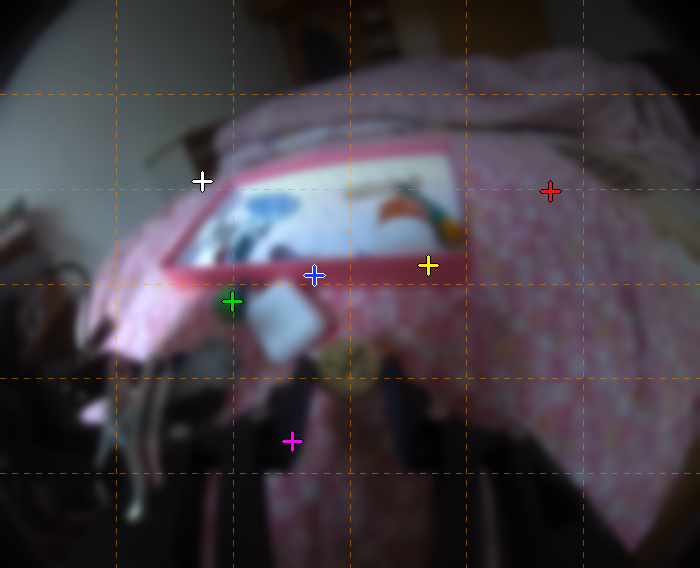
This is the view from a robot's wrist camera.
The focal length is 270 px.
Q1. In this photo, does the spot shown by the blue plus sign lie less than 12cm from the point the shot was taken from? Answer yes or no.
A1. no

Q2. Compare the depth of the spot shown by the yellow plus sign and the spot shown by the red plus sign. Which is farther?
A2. the spot shown by the red plus sign

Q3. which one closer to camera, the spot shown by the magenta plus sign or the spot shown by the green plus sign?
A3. the spot shown by the magenta plus sign

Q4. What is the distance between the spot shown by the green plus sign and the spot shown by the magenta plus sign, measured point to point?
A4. ~14.5cm

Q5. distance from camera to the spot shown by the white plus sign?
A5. ~126.5cm

